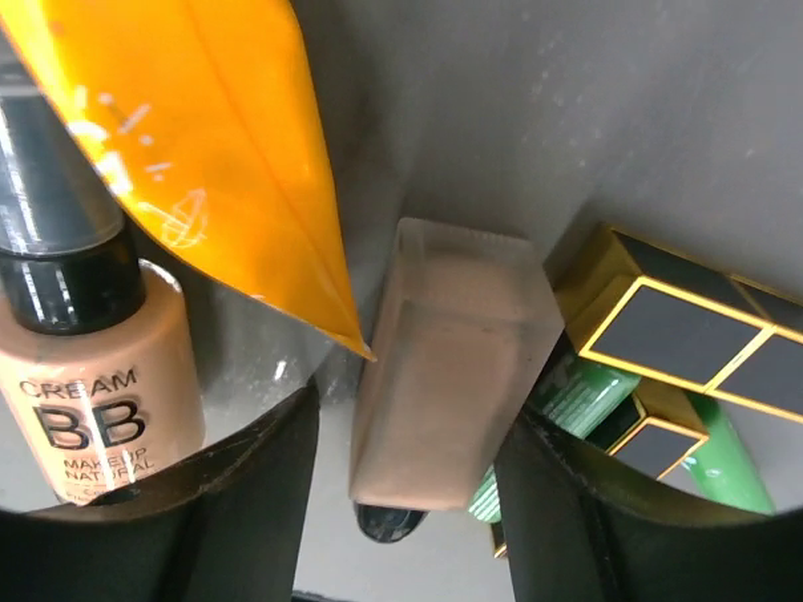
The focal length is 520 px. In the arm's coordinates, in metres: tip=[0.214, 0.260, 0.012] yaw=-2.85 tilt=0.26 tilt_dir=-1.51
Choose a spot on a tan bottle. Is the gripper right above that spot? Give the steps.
Tan bottle: at (91, 355)
Spot straight below the gripper: (401, 394)
Gap right in the image ≈ -0.058 m
Gap up in the image ≈ 0.043 m
Image right, in the arm's axes = (cos(yaw), sin(yaw)) = (cos(-2.85), sin(-2.85)) = (-0.958, -0.287)
Image up, in the arm's axes = (-sin(yaw), cos(yaw)) = (0.287, -0.958)
Move = gap right × image right + gap up × image up = -0.058 × (-0.958, -0.287) + 0.043 × (0.287, -0.958) = (0.068, -0.025) m
New position = tip + move = (0.214, 0.260) + (0.068, -0.025) = (0.282, 0.235) m
Distance to move = √(0.068² + (-0.025)²) = 0.072 m
Lined up (within 0.02 m)? 0.072 ≥ 0.02, so no
